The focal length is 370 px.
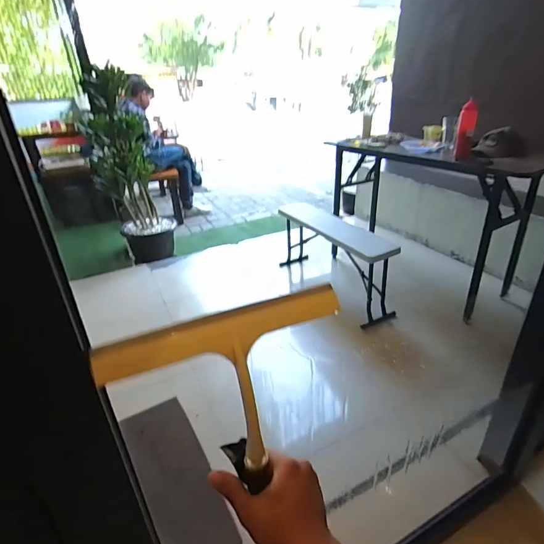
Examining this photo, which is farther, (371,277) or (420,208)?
(420,208)

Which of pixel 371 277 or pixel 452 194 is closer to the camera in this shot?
pixel 371 277

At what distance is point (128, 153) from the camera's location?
225.0 centimetres

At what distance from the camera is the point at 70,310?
0.885ft

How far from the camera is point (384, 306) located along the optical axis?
1.794 metres

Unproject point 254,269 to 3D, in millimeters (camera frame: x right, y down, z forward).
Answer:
(-110, -21, 2377)

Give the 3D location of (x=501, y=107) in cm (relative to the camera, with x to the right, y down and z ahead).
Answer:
(122.2, -87.9, 187.4)

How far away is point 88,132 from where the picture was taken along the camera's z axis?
2440mm

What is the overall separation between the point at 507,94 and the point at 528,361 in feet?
5.290

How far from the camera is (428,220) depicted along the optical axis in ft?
7.768

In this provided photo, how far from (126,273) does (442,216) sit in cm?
200.6

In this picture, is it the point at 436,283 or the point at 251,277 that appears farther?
the point at 251,277

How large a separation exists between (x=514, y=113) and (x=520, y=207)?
1.723ft

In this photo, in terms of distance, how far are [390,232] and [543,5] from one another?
1.469 m

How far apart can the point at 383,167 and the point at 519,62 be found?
0.995 meters

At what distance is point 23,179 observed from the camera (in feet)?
0.738

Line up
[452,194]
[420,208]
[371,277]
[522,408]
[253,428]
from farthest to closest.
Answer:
[420,208] → [452,194] → [371,277] → [522,408] → [253,428]

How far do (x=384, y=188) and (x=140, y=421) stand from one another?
2.196m

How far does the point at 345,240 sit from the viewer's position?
186.2 centimetres

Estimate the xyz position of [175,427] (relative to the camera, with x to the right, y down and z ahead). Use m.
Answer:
(-0.318, 0.514, 1.239)

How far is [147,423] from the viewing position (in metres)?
1.208

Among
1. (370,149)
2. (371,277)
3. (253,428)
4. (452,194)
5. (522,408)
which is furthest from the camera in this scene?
(452,194)

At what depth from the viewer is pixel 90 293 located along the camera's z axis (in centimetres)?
219.0
